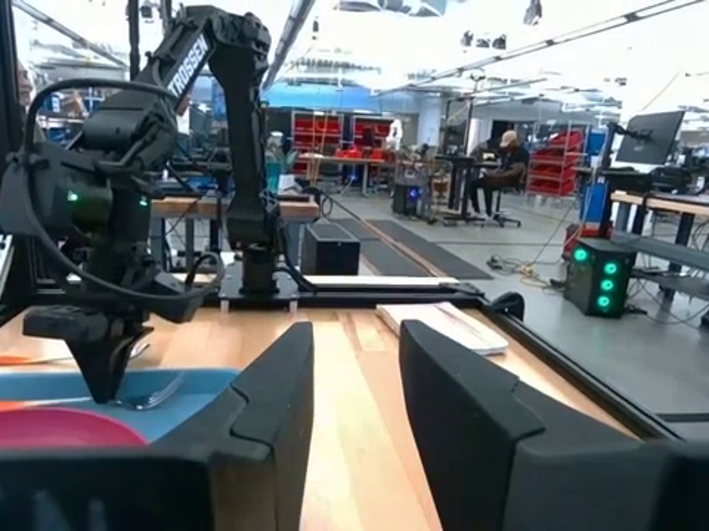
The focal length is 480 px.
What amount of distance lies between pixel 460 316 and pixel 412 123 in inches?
198.76

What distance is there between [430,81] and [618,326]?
10.960 feet

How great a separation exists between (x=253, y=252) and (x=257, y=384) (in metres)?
0.69

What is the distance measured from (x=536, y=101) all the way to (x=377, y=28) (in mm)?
1926

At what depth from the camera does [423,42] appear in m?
5.16

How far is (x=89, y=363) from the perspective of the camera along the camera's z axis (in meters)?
0.41

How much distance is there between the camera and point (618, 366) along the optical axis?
8.512ft

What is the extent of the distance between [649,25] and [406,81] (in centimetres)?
232.0

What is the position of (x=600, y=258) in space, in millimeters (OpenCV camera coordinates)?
(1651, -46, 3342)

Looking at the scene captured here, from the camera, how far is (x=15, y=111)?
0.62 m

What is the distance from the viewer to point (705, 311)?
3.42 meters

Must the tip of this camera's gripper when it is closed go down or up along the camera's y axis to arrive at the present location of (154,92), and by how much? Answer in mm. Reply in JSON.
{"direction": "up", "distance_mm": 174}

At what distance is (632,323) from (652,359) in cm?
56.8

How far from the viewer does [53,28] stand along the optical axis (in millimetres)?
4089

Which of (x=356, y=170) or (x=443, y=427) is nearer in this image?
(x=443, y=427)

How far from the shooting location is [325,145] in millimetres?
5312

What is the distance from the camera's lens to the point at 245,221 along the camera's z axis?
705mm

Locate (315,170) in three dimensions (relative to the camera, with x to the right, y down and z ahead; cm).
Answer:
(-43.8, -104.2, 519.0)

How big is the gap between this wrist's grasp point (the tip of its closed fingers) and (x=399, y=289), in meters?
0.75

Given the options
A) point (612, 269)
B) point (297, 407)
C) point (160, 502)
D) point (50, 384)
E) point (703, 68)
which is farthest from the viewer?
point (703, 68)

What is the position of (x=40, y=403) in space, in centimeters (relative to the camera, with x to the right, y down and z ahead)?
(-30.1, 13.2, 43.1)

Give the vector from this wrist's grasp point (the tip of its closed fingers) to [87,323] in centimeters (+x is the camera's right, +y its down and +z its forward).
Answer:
(-22.1, 3.0, 26.5)

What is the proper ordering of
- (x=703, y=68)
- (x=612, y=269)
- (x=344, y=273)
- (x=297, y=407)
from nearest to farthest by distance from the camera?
1. (x=297, y=407)
2. (x=344, y=273)
3. (x=612, y=269)
4. (x=703, y=68)

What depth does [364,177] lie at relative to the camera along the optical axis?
5473 mm

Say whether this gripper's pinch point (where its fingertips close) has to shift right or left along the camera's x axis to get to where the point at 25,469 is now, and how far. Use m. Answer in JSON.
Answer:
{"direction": "left", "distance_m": 0.024}

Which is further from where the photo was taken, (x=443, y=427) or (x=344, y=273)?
(x=344, y=273)

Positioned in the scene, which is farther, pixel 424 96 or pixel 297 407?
pixel 424 96
